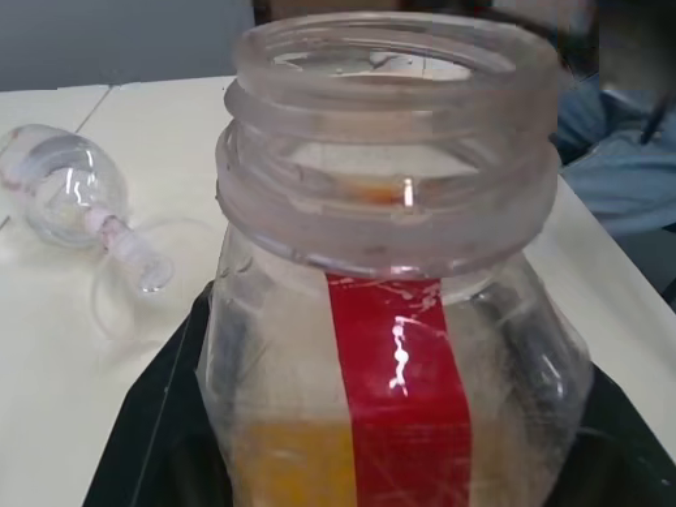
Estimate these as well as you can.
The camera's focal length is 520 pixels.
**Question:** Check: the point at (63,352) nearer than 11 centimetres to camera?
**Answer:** No

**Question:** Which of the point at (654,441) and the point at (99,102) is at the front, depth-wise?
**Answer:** The point at (654,441)

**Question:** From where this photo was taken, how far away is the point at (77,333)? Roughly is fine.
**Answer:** 26 centimetres

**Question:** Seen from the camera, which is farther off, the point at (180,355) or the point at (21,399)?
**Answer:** The point at (21,399)

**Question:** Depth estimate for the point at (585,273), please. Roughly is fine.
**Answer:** 29 centimetres

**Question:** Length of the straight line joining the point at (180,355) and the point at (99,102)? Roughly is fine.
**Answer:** 53 centimetres

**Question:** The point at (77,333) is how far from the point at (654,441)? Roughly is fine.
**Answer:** 26 centimetres

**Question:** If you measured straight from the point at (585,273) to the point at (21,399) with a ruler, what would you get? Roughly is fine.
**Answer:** 29 centimetres

